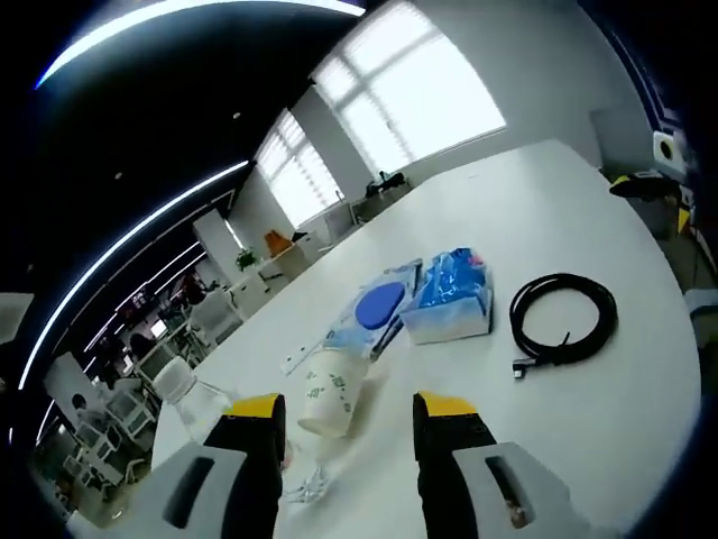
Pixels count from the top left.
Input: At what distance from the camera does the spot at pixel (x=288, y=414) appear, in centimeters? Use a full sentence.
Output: Seen from the camera, the spot at pixel (x=288, y=414) lies at a depth of 29.4 cm.
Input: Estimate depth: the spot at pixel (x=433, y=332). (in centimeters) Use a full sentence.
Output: Relative to the camera, the spot at pixel (x=433, y=332) sits at a depth of 27.0 cm.
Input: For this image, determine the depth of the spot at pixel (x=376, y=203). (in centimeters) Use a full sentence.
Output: The picture puts the spot at pixel (x=376, y=203) at a depth of 249.5 cm.
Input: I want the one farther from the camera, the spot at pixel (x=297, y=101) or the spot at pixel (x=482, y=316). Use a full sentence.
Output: Between the spot at pixel (x=297, y=101) and the spot at pixel (x=482, y=316), the more distant from the lens is the spot at pixel (x=297, y=101).
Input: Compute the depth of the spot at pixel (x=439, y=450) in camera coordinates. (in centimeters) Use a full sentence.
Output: The estimated depth of the spot at pixel (x=439, y=450) from the camera is 6.2 cm.
